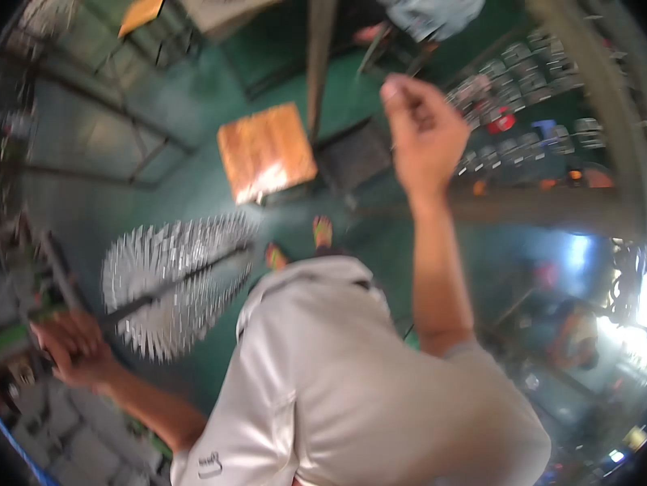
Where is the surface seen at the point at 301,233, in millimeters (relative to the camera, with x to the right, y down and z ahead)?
(-126, -55, 1435)

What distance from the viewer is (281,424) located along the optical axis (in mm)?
163

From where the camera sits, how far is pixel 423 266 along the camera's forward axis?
309 millimetres

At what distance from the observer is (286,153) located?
835 mm

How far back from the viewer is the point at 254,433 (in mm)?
167

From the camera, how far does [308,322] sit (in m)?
0.291

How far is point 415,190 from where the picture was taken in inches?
9.61

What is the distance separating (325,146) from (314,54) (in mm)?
620

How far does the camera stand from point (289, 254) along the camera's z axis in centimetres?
146.8

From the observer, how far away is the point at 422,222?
27.8 cm

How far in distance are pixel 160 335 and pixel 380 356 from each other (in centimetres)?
34.1

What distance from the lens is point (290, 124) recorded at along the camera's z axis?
2.688 feet

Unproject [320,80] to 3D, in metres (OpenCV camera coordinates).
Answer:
(-0.006, -0.380, 0.494)

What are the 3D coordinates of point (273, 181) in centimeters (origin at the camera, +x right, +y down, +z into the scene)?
(-17.4, -21.6, 84.2)

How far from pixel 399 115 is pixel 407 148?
34mm
